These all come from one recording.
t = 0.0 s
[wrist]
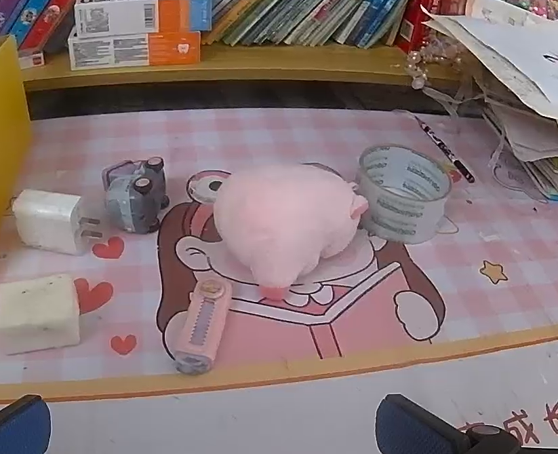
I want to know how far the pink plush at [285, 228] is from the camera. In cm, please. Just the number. 32.1
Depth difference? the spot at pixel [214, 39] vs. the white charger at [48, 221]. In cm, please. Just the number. 24.6
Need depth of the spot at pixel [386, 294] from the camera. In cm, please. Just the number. 36.8
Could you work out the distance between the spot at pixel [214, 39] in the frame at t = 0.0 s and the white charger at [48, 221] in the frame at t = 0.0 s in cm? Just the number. 34.4
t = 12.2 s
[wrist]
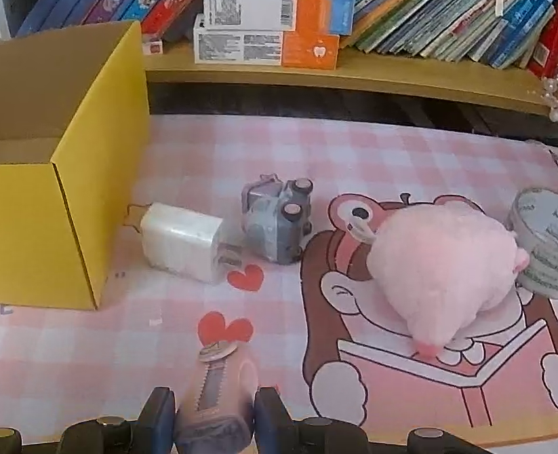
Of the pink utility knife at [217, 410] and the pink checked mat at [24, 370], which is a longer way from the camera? pink checked mat
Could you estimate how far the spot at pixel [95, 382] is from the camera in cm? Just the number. 27.5
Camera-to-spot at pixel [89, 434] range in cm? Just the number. 8.3
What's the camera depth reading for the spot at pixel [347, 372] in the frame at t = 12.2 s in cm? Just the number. 29.7
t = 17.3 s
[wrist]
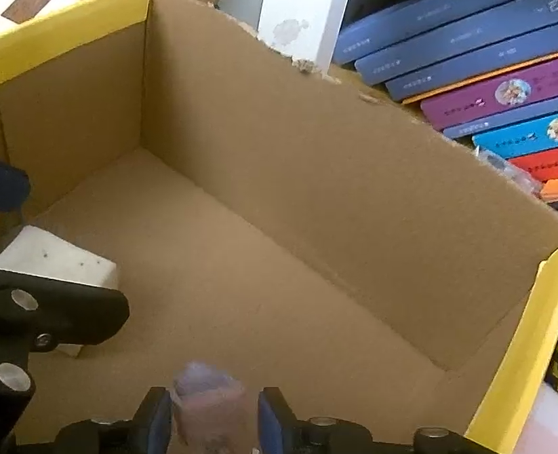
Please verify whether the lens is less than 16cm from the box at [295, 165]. nope
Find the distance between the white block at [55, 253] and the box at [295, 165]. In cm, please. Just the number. 12.2
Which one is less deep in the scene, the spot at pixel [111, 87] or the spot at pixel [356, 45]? spot at pixel [111, 87]
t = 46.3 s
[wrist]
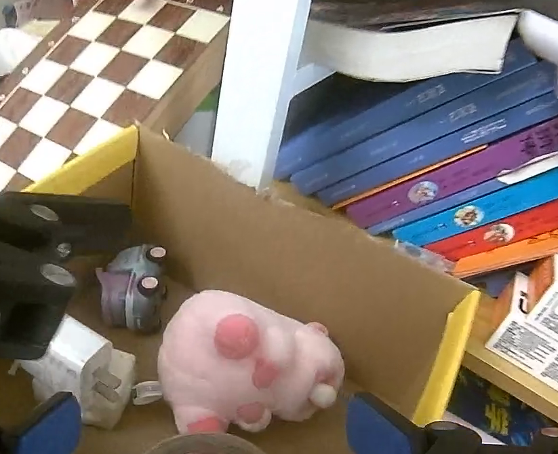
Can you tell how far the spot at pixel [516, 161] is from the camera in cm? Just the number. 32.9
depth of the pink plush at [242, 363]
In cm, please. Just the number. 25.3
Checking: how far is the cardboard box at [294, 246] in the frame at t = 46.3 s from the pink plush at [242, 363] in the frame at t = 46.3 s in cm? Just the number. 8.2
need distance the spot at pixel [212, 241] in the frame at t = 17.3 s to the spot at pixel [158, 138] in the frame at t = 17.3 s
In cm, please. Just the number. 7.5
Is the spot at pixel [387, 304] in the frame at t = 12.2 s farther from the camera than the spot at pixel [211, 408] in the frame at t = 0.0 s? yep
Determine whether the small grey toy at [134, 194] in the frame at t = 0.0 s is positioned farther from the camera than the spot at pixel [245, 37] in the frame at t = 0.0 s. nope
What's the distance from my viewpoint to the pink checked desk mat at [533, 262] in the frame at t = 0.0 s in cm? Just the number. 41.9
